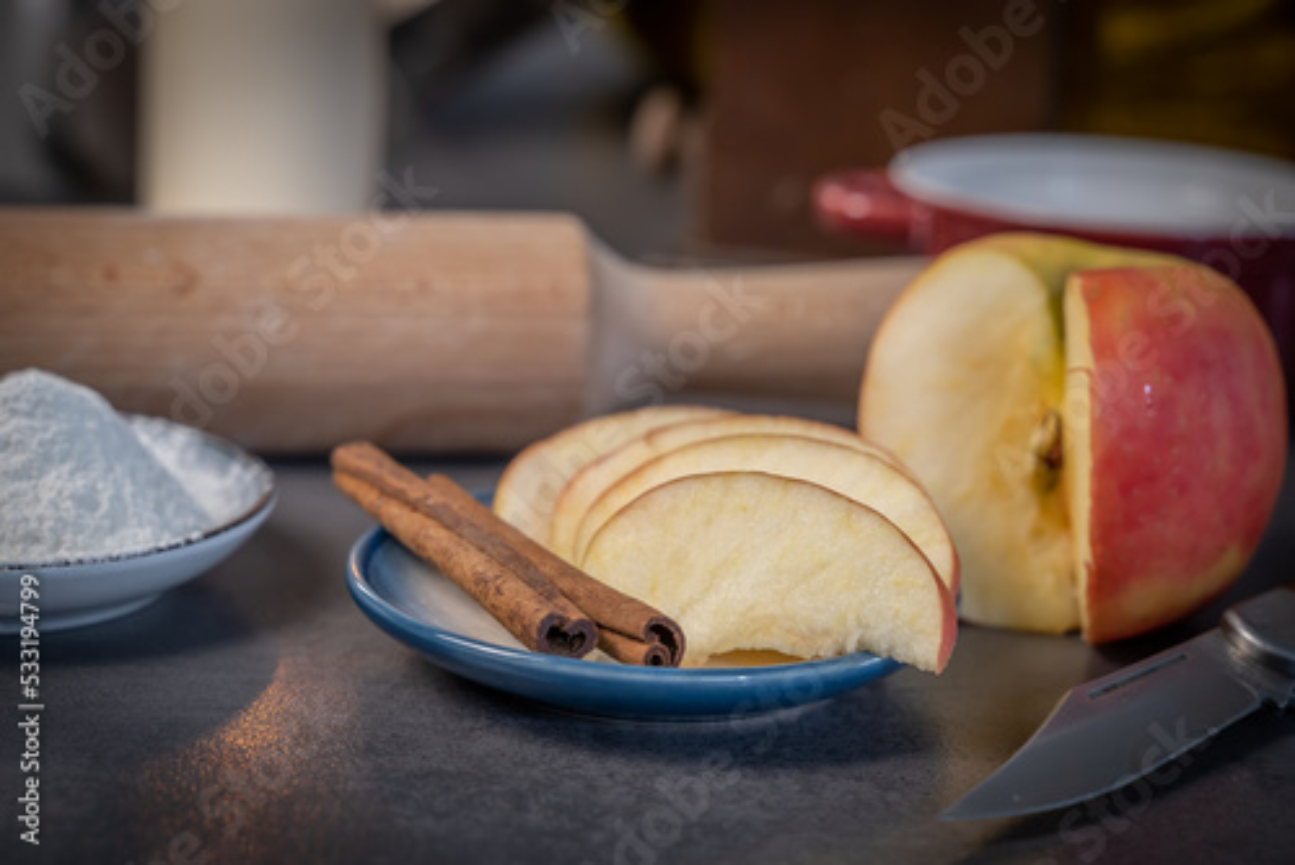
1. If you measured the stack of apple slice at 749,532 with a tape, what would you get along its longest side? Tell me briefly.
Best guess, 8.3cm.
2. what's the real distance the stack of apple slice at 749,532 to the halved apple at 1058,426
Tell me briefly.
8.6cm
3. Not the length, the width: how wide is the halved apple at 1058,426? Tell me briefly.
Probably around 8.7cm.
